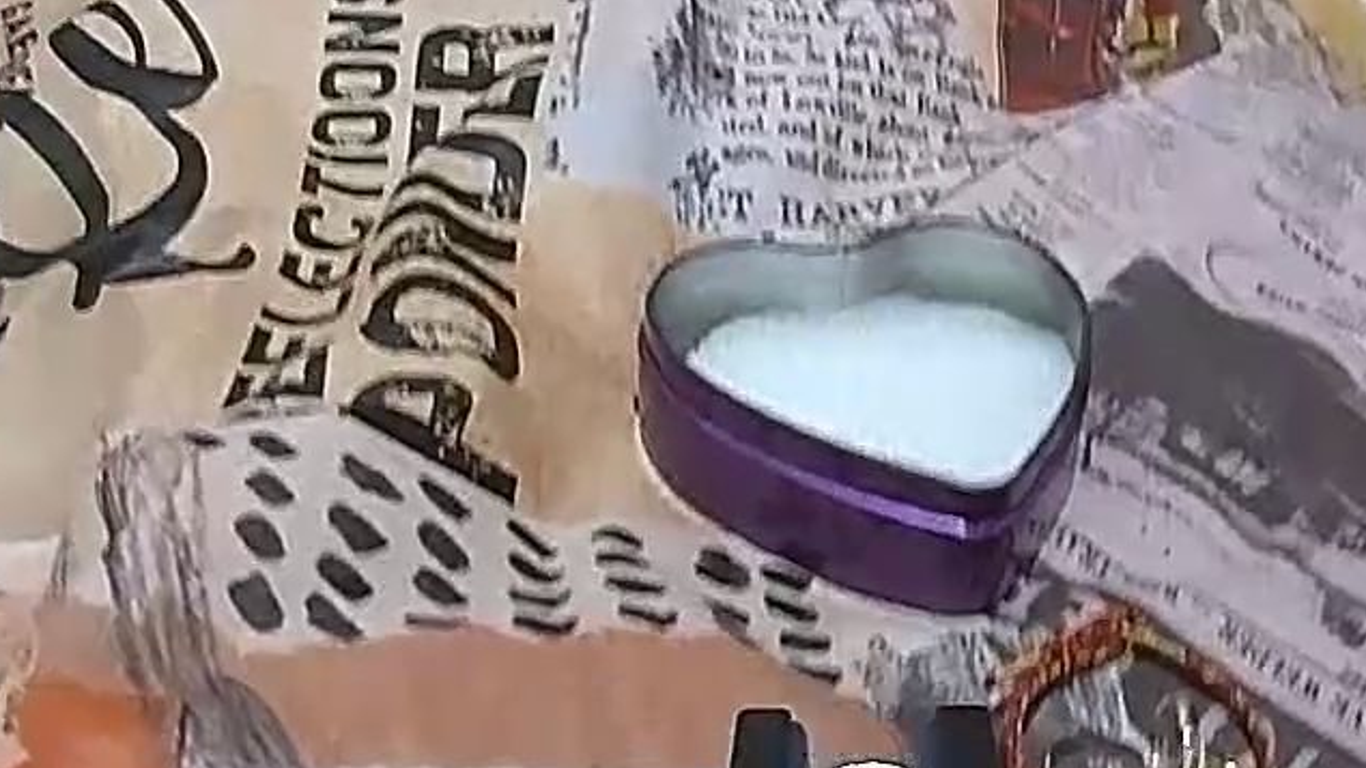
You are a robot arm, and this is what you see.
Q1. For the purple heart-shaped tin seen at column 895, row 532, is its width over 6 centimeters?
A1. yes

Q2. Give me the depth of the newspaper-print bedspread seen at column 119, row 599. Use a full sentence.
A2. The range from the camera to the newspaper-print bedspread seen at column 119, row 599 is 18.2 centimeters.

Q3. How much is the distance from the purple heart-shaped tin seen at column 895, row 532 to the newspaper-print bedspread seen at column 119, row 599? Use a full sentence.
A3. The distance separating the purple heart-shaped tin seen at column 895, row 532 and the newspaper-print bedspread seen at column 119, row 599 is roughly 14.3 centimeters.

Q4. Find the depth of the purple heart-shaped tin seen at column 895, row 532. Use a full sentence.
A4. Seen from the camera, the purple heart-shaped tin seen at column 895, row 532 lies at a depth of 25.4 centimeters.

